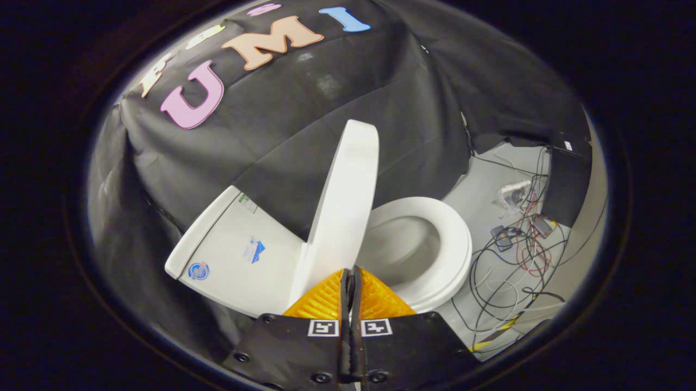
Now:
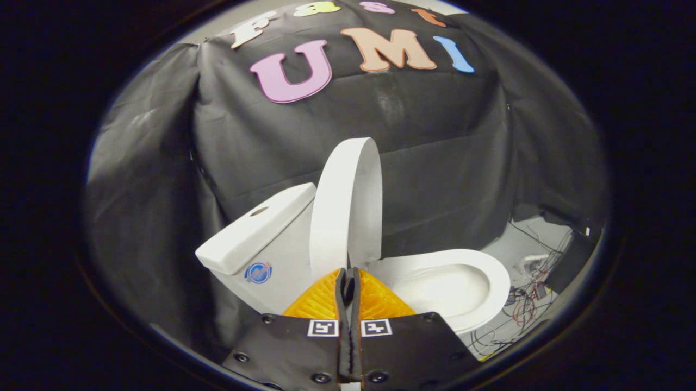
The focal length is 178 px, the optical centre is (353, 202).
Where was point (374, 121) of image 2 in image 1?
[277, 108]
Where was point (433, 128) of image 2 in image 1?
[338, 92]
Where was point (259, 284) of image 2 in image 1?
[202, 280]
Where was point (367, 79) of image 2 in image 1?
[256, 75]
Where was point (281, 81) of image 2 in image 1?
[187, 109]
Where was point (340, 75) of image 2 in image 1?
[231, 83]
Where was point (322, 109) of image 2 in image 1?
[227, 118]
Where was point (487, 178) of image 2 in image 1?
[424, 122]
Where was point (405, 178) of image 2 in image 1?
[328, 149]
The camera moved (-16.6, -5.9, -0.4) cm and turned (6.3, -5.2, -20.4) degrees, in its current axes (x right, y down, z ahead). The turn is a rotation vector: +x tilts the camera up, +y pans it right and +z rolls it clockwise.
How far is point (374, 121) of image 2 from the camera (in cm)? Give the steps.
Match in image 1: (277, 108)
Lens distortion: too large to triangulate
Depth ~ 57.4 cm
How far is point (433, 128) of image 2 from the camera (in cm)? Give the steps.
Match in image 1: (338, 92)
Lens distortion: too large to triangulate
Depth ~ 59.9 cm
